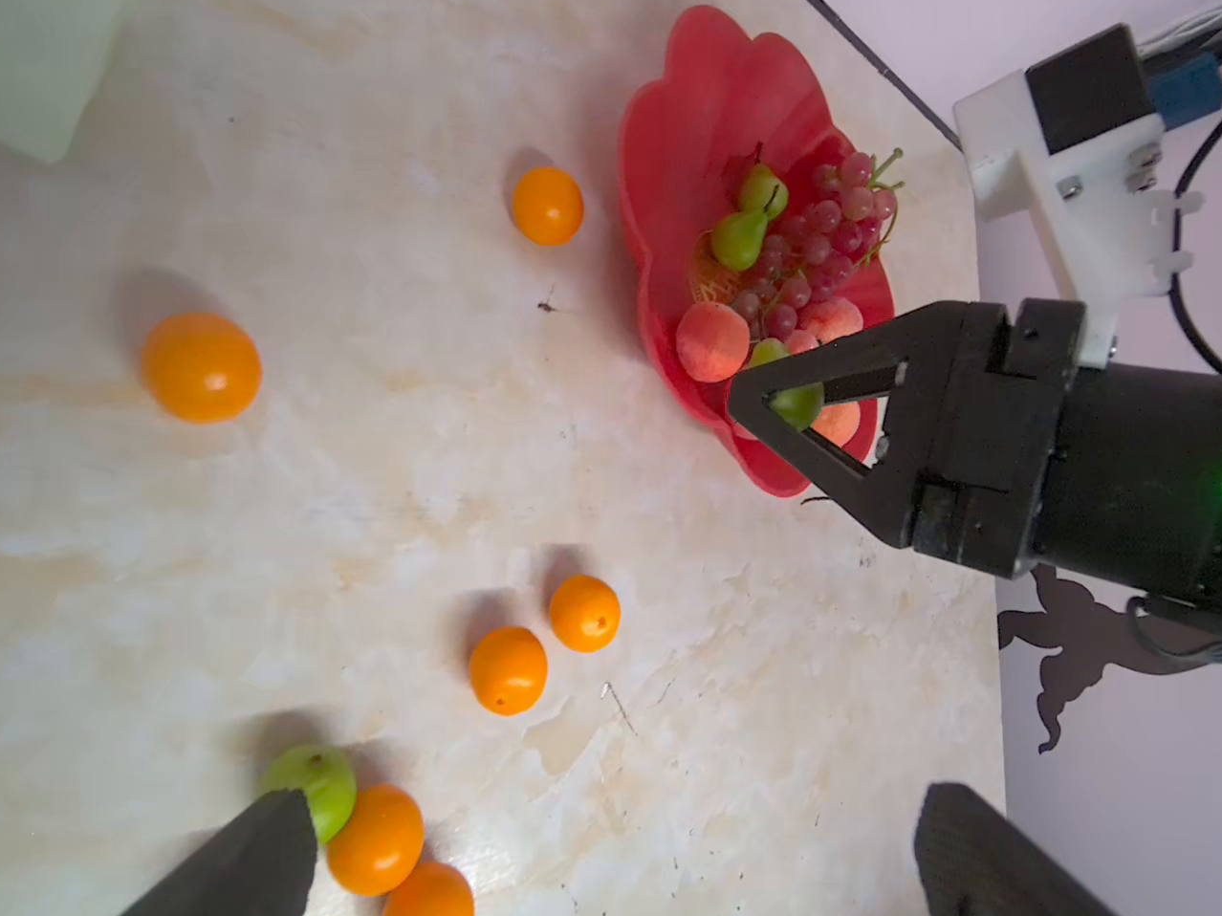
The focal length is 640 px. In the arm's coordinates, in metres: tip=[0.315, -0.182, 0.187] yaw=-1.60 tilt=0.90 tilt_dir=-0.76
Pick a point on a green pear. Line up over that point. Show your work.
Green pear: pixel (310, 769)
Where the gripper would land: (282, 680)
Error right in the image: about 0.005 m
Error up in the image: about -0.024 m
Image right, in the arm's axes = (cos(yaw), sin(yaw)) = (cos(-1.60), sin(-1.60)) = (-0.029, -1.000)
Image up, in the arm's axes = (-sin(yaw), cos(yaw)) = (1.000, -0.029)
Move = error right * image right + error up * image up = 0.005 * (-0.029, -1.000) + (-0.024) * (1.000, -0.029) = (-0.024, -0.004) m
Target = tip + move = (0.315, -0.182) + (-0.024, -0.004) = (0.291, -0.186) m
Length of the move = sqrt((-0.024)^2 + (-0.004)^2) = 0.024 m
Lined up to begin with (within 0.02 m)? 0.024 >= 0.02, so no
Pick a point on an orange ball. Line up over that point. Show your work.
Orange ball: pixel (431, 905)
Where the gripper would land: (282, 680)
Error right in the image: about 0.049 m
Error up in the image: about -0.076 m
Image right, in the arm's axes = (cos(yaw), sin(yaw)) = (cos(-1.60), sin(-1.60)) = (-0.029, -1.000)
Image up, in the arm's axes = (-sin(yaw), cos(yaw)) = (1.000, -0.029)
Move = error right * image right + error up * image up = 0.049 * (-0.029, -1.000) + (-0.076) * (1.000, -0.029) = (-0.077, -0.047) m
Target = tip + move = (0.315, -0.182) + (-0.077, -0.047) = (0.238, -0.229) m
Length of the move = sqrt((-0.077)^2 + (-0.047)^2) = 0.090 m
Lined up to begin with (within 0.02 m)? 0.090 >= 0.02, so no
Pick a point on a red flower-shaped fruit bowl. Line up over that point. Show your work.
Red flower-shaped fruit bowl: pixel (737, 96)
Where the gripper would land: (282, 680)
Error right in the image: about 0.218 m
Error up in the image: about 0.293 m
Image right, in the arm's axes = (cos(yaw), sin(yaw)) = (cos(-1.60), sin(-1.60)) = (-0.029, -1.000)
Image up, in the arm's axes = (-sin(yaw), cos(yaw)) = (1.000, -0.029)
Move = error right * image right + error up * image up = 0.218 * (-0.029, -1.000) + 0.293 * (1.000, -0.029) = (0.287, -0.226) m
Target = tip + move = (0.315, -0.182) + (0.287, -0.226) = (0.602, -0.408) m
Length of the move = sqrt(0.287^2 + (-0.226)^2) = 0.365 m
Lined up to begin with (within 0.02 m)? 0.365 >= 0.02, so no
